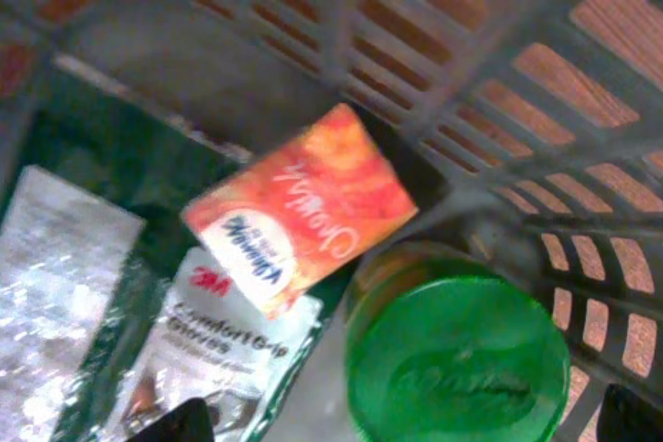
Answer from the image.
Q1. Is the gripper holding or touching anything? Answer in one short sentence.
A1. The gripper doesn't appear to be holding anything.

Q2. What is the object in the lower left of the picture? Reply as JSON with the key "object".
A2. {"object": "package of 3M Comfort Grip gloves"}

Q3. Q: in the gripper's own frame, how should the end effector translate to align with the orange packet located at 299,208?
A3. 3.0 cm left, then 2.0 cm up

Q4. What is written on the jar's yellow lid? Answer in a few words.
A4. The lid is green, with unclear raised lettering.

